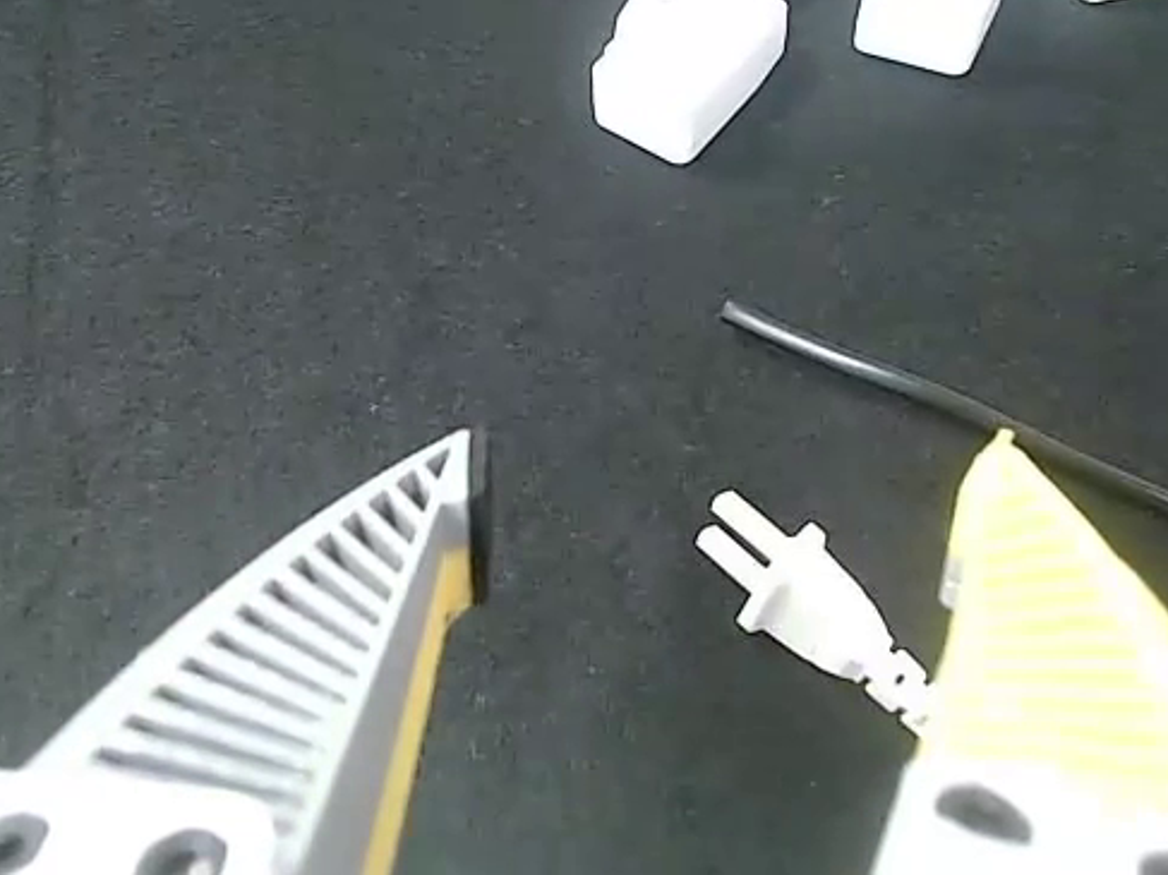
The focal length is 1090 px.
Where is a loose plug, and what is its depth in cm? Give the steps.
Pixel: (802, 595)
Opposite edges: (701, 530), (915, 657)
Size in pixels = sqrt((915 - 701)**2 + (657 - 530)**2) = 249 px
True size ~ 4.3 cm
Depth = focal length * true size / size in pixels = 1090 * 4.3 / 249 = 18.8 cm
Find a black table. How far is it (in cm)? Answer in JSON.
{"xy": [157, 85], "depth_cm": 30.0}
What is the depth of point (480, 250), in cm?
25.8
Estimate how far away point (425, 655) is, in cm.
10.2
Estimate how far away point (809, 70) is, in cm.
28.0
